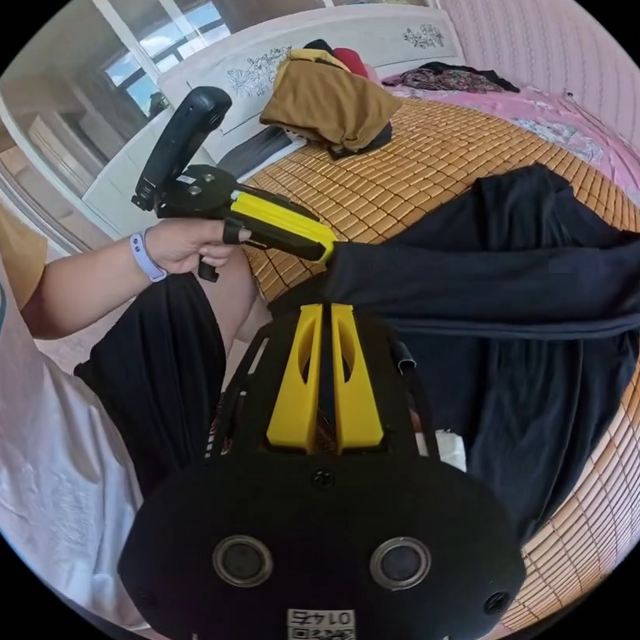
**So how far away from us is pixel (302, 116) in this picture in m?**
0.370

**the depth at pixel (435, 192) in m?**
0.277

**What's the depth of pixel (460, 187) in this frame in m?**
0.270

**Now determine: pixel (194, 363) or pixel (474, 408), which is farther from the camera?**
pixel (194, 363)

